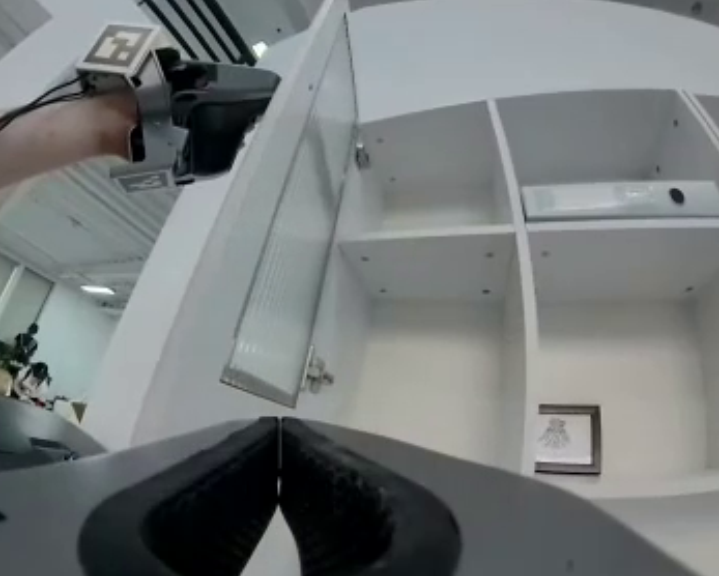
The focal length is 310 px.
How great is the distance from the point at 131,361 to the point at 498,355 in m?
1.10

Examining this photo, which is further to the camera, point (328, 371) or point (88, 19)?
point (88, 19)

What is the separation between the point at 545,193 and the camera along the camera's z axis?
1.383ft

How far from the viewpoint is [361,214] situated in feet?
2.03

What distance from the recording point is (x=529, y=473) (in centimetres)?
29.3

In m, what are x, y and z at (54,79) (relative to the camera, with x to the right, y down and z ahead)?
(-1.103, -0.784, 0.668)

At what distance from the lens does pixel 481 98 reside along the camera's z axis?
1.781 ft

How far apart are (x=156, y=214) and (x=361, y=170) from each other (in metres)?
2.28

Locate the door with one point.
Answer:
(301, 228)

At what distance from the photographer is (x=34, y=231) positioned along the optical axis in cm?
267.0

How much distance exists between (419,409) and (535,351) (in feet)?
0.94

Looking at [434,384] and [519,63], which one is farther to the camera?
[519,63]

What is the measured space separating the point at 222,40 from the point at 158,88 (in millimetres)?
2347

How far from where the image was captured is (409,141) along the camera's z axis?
660 mm

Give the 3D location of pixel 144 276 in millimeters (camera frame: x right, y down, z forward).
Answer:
(-910, -37, 1129)

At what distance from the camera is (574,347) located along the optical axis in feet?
1.76

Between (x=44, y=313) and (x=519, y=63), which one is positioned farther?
(x=44, y=313)

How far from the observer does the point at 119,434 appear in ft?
2.53
